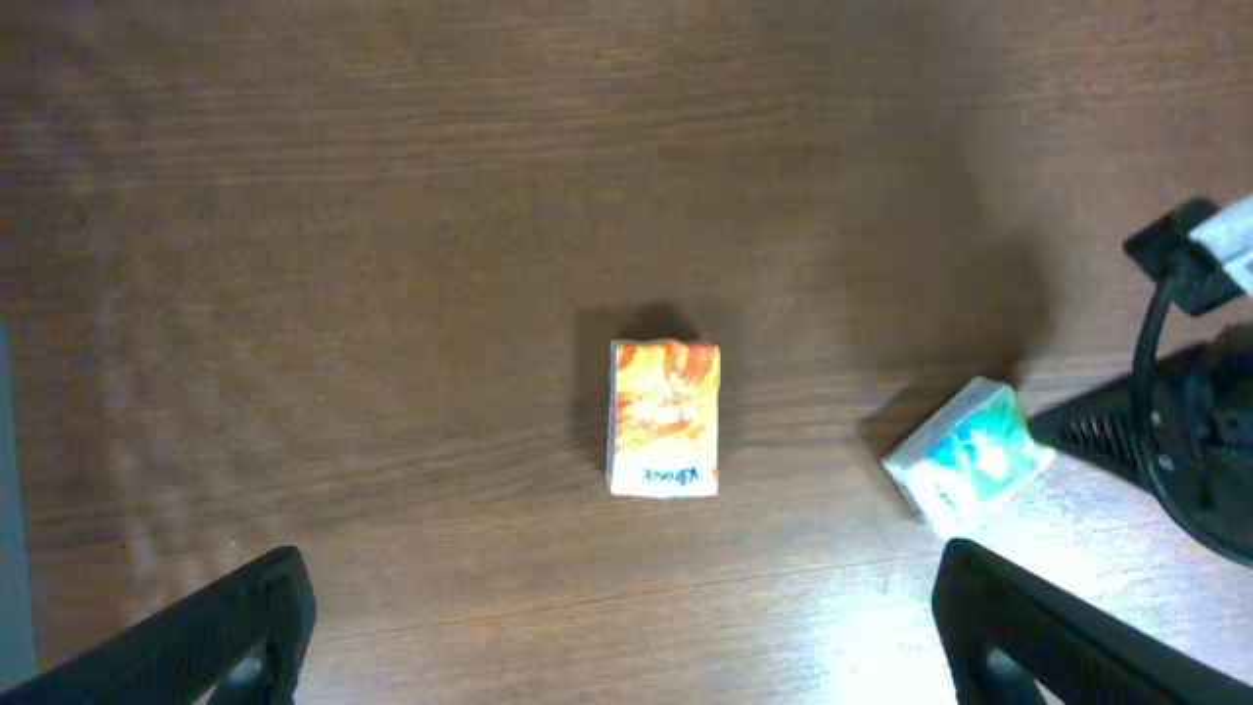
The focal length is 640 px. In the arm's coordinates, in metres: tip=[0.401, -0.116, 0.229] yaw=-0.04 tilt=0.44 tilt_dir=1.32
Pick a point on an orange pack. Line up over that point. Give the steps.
Orange pack: at (668, 371)
Going straight down, the gripper lands at: (582, 406)
Error right in the image ≈ 0.040 m
Error up in the image ≈ 0.021 m
Image right, in the arm's axes = (cos(yaw), sin(yaw)) = (cos(-0.04), sin(-0.04)) = (0.999, -0.040)
Image up, in the arm's axes = (-sin(yaw), cos(yaw)) = (0.040, 0.999)
Move = error right × image right + error up × image up = 0.040 × (0.999, -0.040) + 0.021 × (0.040, 0.999) = (0.041, 0.019) m
New position = tip + move = (0.401, -0.116) + (0.041, 0.019) = (0.442, -0.097) m
Distance to move = √(0.041² + 0.019²) = 0.045 m
Lined up before moving (within 0.02 m)? 0.045 ≥ 0.02, so no
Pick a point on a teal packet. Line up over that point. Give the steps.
Teal packet: at (972, 457)
Going straight down, the gripper lands at: (582, 406)
Error right in the image ≈ 0.202 m
Error up in the image ≈ -0.024 m
Image right, in the arm's axes = (cos(yaw), sin(yaw)) = (cos(-0.04), sin(-0.04)) = (0.999, -0.040)
Image up, in the arm's axes = (-sin(yaw), cos(yaw)) = (0.040, 0.999)
Move = error right × image right + error up × image up = 0.202 × (0.999, -0.040) + (-0.024) × (0.040, 0.999) = (0.201, -0.032) m
New position = tip + move = (0.401, -0.116) + (0.201, -0.032) = (0.602, -0.148) m
Distance to move = √(0.201² + (-0.032)²) = 0.204 m
Lined up before moving (within 0.02 m)? 0.204 ≥ 0.02, so no
